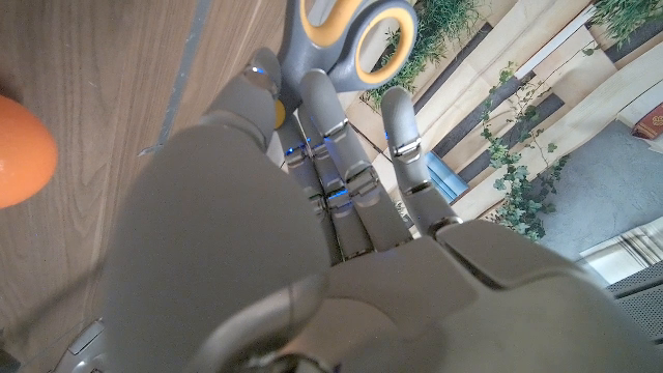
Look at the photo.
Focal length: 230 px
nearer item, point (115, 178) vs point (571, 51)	Point (115, 178)
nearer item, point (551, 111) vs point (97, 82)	Point (97, 82)
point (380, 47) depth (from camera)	0.475 meters
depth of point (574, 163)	0.452 meters
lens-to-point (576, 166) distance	0.452 meters
